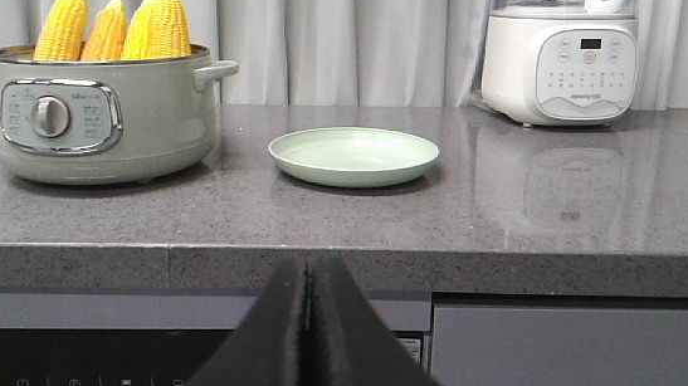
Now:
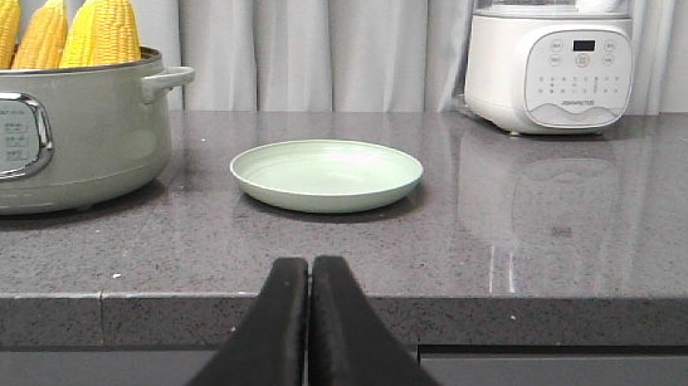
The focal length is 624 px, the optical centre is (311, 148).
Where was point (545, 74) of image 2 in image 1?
[555, 70]
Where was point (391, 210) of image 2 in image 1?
[410, 186]
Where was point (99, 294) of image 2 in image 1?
[167, 245]
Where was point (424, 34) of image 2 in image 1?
[444, 34]
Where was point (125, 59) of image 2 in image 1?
[178, 54]
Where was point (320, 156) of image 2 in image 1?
[347, 142]
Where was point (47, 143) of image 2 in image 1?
[117, 124]
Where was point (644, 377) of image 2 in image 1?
[628, 326]
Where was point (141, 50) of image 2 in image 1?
[191, 47]
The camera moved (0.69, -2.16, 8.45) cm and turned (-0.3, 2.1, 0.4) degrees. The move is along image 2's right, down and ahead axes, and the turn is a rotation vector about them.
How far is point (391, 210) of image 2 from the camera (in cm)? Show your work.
In image 1: (410, 186)
Lens distortion: small
Without the rotation = (410, 186) rotated by (0.3, -2.1, -0.4) degrees = (387, 182)
Parallax in y = 182 - 210 = -28 px
Pixels from centre = 182 - 148 = 34 px
Depth = (focal length × move down - pixels from centre × move ahead) / parallax = (624 × (-2.16) - 34 × 8.45) / (-28) = (-1347.84 - 287.3) / (-28) = -1635.14 / (-28) = 58.4 cm
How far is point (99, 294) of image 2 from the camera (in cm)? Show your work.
In image 1: (167, 245)
Lens distortion: small
Without the rotation = (167, 245) rotated by (0.3, -2.1, -0.4) degrees = (144, 244)
Parallax in y = 244 - 294 = -50 px
Pixels from centre = 244 - 148 = 96 px
Depth = (focal length × move down - pixels from centre × move ahead) / parallax = (624 × (-2.16) - 96 × 8.45) / (-50) = (-1347.84 - 811.2) / (-50) = -2159.04 / (-50) = 43.2 cm
